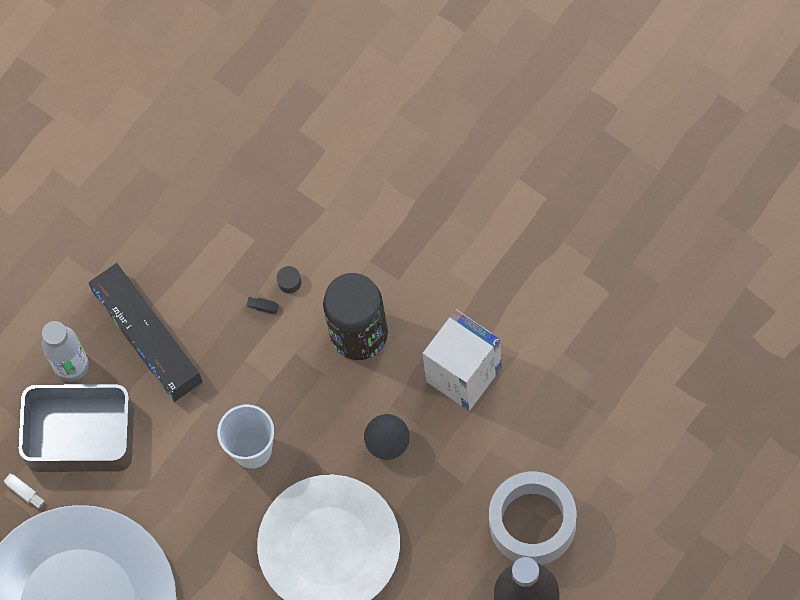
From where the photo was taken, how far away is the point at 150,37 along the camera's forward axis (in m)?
3.834

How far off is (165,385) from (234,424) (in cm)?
10.3

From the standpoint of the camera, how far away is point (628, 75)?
3782mm

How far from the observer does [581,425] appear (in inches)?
143.06

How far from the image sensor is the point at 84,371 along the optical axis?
3681mm

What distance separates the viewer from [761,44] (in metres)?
3.786

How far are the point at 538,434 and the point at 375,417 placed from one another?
205 millimetres

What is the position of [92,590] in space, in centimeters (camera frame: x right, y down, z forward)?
(-37.8, 35.7, 359.4)

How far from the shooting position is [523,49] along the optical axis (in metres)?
3.801

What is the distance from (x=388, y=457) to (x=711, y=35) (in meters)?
0.709

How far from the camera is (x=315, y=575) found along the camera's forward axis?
11.764ft

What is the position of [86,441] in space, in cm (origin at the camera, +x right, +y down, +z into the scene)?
(-39.2, 17.7, 365.7)

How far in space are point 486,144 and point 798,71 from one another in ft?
1.359

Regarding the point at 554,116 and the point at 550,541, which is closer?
the point at 550,541

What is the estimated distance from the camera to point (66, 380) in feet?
12.085
